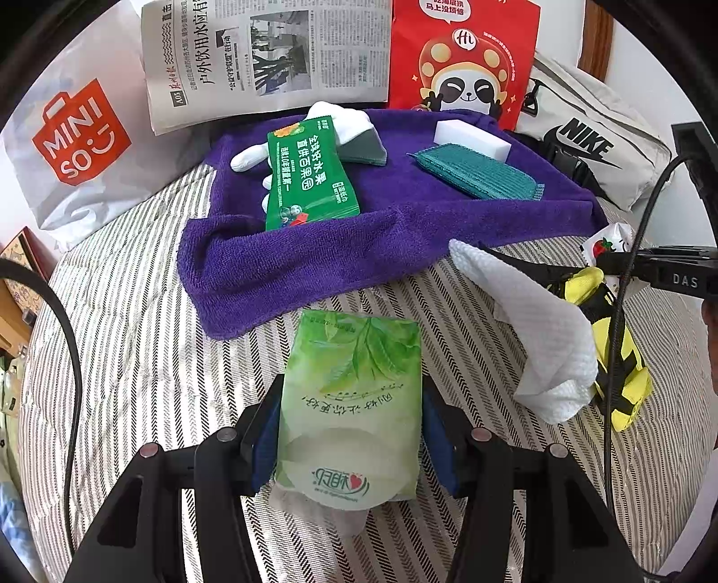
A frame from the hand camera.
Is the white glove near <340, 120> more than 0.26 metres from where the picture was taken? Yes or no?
no
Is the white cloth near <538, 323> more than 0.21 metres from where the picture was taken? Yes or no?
no
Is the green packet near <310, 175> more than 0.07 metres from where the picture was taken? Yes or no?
yes
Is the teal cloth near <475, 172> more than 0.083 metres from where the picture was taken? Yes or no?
yes
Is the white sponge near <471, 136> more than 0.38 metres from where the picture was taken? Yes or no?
no
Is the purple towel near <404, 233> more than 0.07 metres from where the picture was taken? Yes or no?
yes
